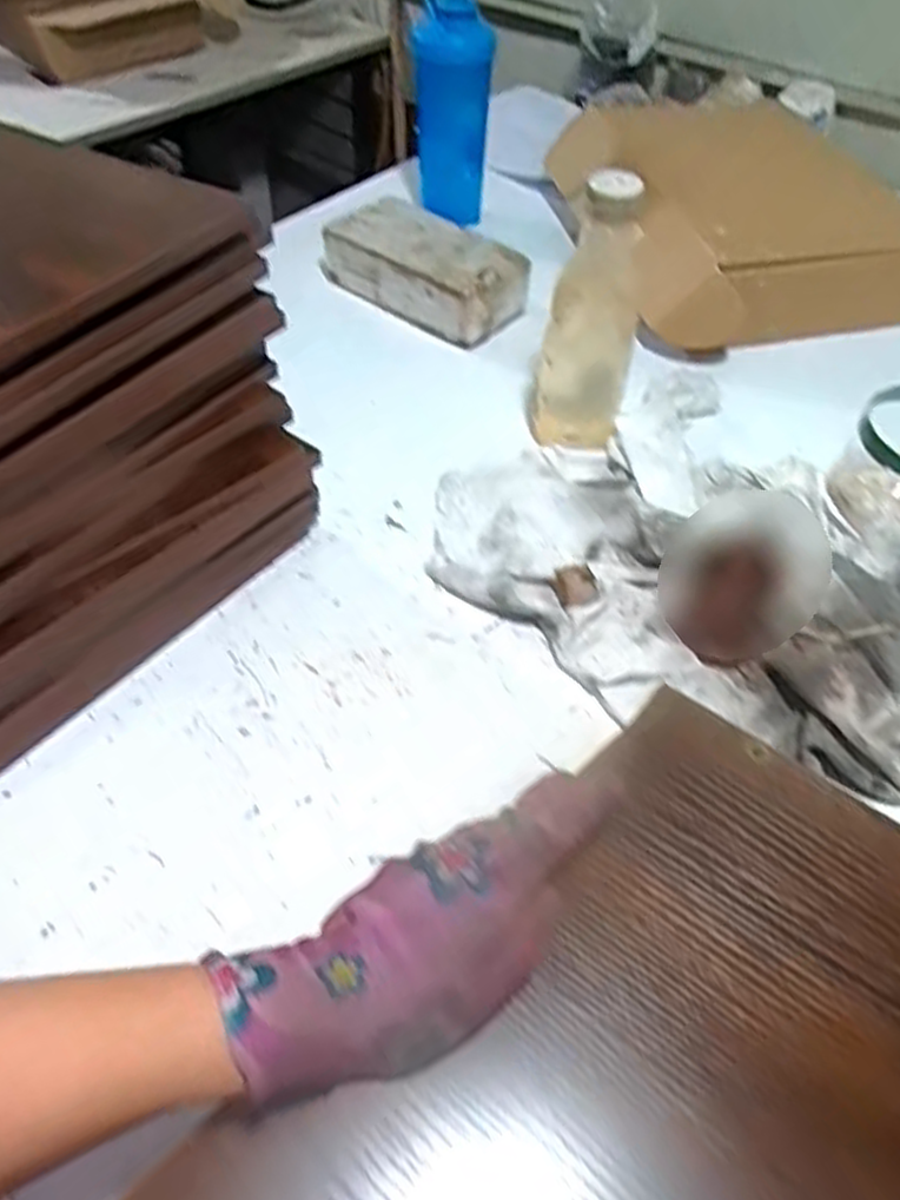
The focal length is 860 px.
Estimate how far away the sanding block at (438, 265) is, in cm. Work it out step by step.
Edge pixels: (327, 224), (520, 315)
Physical span ≈ 21.9 cm
Span in the image = √((520 − 327)² + (315 − 224)²) = 213 px
Distance = focal length × physical span / span in the image = 860 × 21.9 / 213 = 88.4 cm
